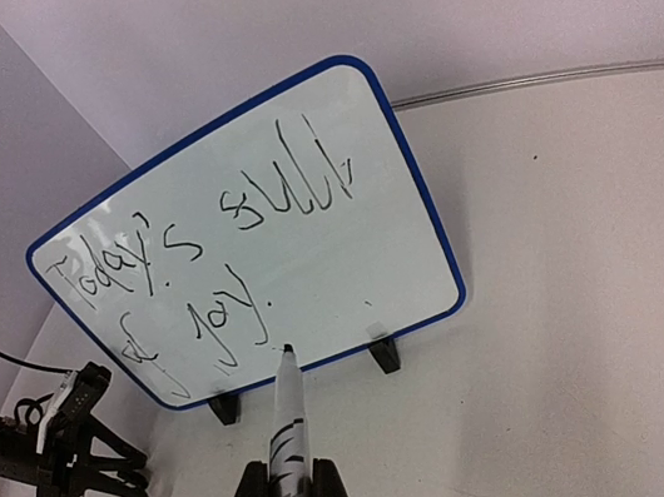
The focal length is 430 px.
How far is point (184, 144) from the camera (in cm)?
25.2
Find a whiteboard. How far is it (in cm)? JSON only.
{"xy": [315, 209], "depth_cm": 27.3}
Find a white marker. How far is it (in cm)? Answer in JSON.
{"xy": [288, 427], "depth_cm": 10.5}
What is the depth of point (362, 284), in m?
0.304
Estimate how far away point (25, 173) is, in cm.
73.2
